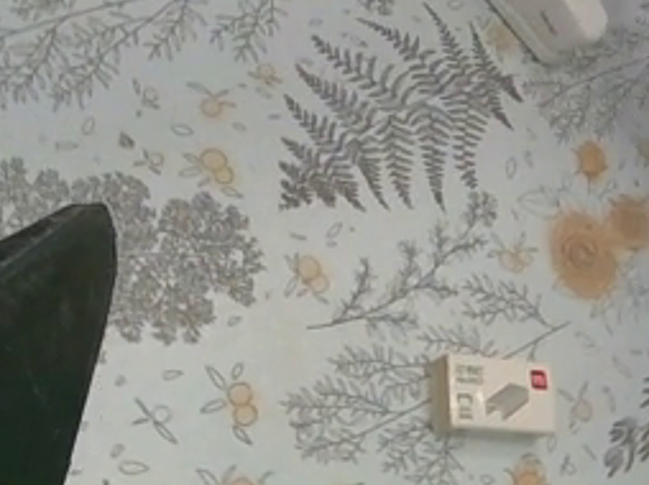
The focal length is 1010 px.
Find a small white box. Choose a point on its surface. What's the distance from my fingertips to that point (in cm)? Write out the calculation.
Where the fingertips would meet: at (400, 235), depth ≈ 14.9 cm
Small white box: at (476, 391), depth ≈ 42.0 cm
Ahead = object depth - fingertip depth = 42.0 - 14.9 = 27.1 cm
Right of the fingertips ≈ 2.9 cm
Down from the fingertips ≈ 9.9 cm
Straight-line distance = sqrt(ahead^2 + right^2 + down^2) = sqrt(27.1^2 + 2.9^2 + 9.9^2) = 29.0 cm
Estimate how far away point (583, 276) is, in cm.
49.7
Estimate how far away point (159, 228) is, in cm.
39.4
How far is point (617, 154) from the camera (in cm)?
54.4
